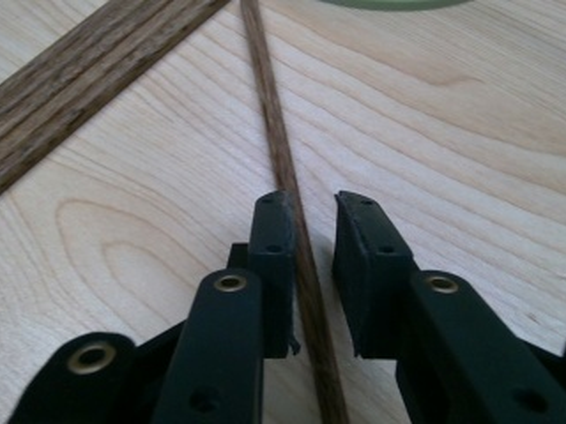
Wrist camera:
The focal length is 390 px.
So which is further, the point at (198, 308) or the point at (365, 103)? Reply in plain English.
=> That's the point at (365, 103).
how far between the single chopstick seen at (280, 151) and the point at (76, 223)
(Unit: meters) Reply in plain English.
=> My estimate is 0.067 metres.
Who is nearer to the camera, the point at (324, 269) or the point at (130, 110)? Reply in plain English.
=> Looks like the point at (324, 269).
